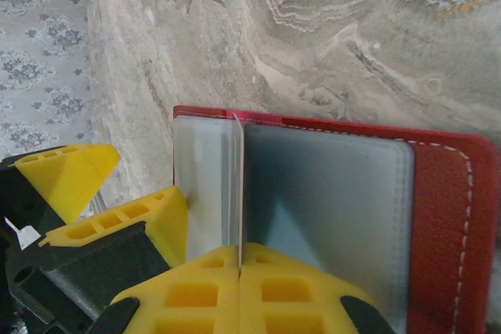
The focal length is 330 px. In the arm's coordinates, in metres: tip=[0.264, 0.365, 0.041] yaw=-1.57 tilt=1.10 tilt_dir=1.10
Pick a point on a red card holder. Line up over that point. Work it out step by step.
Red card holder: pixel (447, 212)
Where the gripper would land: (283, 250)
Error right in the picture: about 0.047 m
Error up in the picture: about 0.021 m
Picture right, in the arm's axes = (cos(yaw), sin(yaw)) = (cos(-1.57), sin(-1.57)) = (0.001, -1.000)
Picture up, in the arm's axes = (-sin(yaw), cos(yaw)) = (1.000, 0.001)
Move = error right * picture right + error up * picture up = 0.047 * (0.001, -1.000) + 0.021 * (1.000, 0.001) = (0.021, -0.047) m
Goal = tip + move = (0.264, 0.365) + (0.021, -0.047) = (0.285, 0.318) m
Distance to move = sqrt(0.021^2 + (-0.047)^2) = 0.051 m
Lined up to begin with (within 0.02 m)? 0.051 >= 0.02, so no
